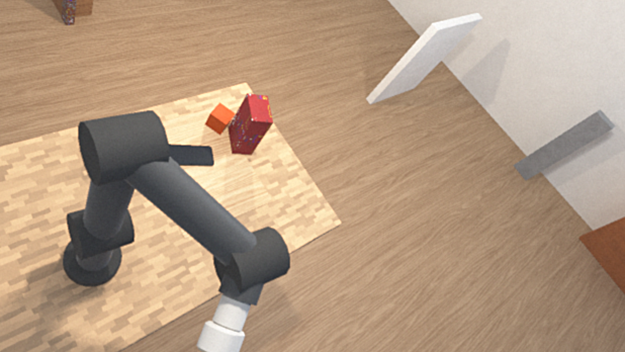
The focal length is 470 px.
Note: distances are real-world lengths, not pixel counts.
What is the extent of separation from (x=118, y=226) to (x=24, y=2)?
2.042 m

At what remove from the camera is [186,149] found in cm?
131.6

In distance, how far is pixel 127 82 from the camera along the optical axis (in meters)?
2.328

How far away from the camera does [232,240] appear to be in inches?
30.17

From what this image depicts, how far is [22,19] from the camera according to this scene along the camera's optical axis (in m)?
2.219

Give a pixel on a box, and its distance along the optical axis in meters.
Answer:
(250,123), 1.277 meters

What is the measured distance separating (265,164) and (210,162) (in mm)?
180

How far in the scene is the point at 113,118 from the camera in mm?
655

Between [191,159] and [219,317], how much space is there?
62.5 cm

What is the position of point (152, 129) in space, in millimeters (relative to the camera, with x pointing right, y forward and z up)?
(-236, 667, 67)

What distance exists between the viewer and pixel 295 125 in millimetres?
2728

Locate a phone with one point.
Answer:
[191, 155]

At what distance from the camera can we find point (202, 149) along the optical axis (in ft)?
4.405

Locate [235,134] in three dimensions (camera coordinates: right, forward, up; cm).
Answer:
(-23.5, 137.6, 12.5)

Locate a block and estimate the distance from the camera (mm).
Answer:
(219,118), 1364 mm

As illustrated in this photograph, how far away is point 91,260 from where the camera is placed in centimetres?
95.9

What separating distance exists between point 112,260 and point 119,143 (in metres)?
0.509
